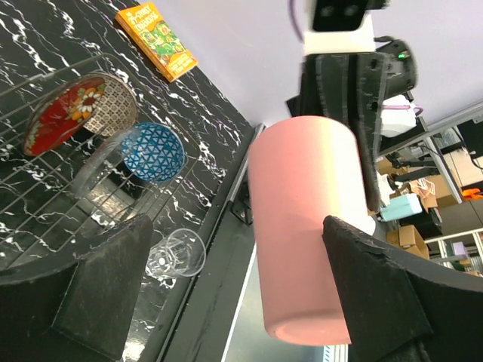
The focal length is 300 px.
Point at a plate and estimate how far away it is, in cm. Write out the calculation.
Location: (155, 154)
Endpoints: (123, 151), (184, 151)
Size in the image = 184 − 123 = 61 px
Actual size ≈ 11.5 cm
Distance from the camera = focal length × actual size / size in the image = 300 × 11.5 / 61 = 56.6 cm
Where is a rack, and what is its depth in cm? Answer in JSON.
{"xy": [42, 215], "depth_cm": 45.3}
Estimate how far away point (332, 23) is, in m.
0.231
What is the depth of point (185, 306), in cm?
56.8
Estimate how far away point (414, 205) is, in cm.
342.7
